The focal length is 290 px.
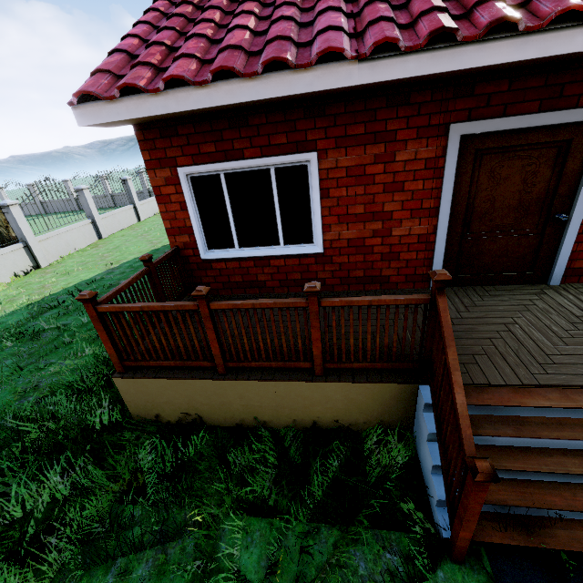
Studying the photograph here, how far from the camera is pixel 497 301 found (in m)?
4.04

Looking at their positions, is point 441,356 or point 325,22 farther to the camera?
point 325,22

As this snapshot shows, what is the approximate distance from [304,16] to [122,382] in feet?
16.4

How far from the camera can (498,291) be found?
168 inches

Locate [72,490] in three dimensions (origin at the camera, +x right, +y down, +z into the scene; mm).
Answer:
(-2371, 2154, 3154)

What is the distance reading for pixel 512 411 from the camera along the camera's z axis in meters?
2.68

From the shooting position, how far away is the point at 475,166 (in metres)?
3.75

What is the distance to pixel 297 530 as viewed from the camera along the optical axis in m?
2.56

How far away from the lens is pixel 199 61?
334cm

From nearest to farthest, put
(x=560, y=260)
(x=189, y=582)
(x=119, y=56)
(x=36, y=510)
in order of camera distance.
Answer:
(x=189, y=582) < (x=36, y=510) < (x=119, y=56) < (x=560, y=260)

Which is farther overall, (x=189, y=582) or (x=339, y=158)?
(x=339, y=158)

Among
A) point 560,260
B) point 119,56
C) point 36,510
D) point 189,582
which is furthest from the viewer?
point 560,260

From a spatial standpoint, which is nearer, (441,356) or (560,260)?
(441,356)

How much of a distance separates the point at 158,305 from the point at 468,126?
162 inches

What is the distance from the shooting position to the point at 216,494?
2.93 meters

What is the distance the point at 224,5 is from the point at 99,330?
4806 millimetres

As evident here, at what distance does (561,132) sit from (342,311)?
3.48m

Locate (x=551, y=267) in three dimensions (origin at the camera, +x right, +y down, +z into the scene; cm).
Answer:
(374, -35, 419)

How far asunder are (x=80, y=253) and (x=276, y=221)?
1085cm

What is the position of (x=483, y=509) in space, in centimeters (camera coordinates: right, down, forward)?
(161, 183, 245)

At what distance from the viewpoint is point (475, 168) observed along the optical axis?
376 centimetres

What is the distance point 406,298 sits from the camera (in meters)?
2.58

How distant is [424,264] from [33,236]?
1280 centimetres
